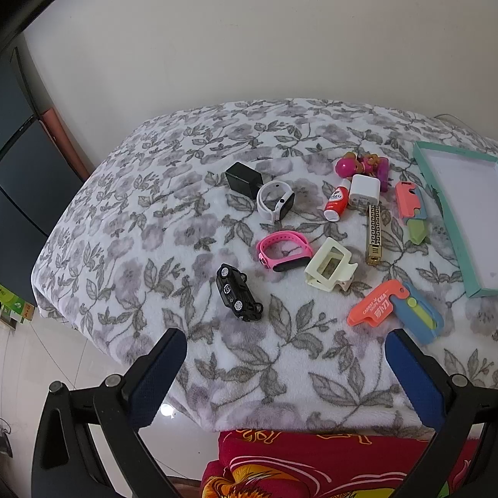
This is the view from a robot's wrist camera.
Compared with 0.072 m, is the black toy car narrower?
yep

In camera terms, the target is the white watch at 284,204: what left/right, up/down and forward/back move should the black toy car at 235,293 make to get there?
right: 0.050 m, up: 0.106 m, forward: 0.058 m

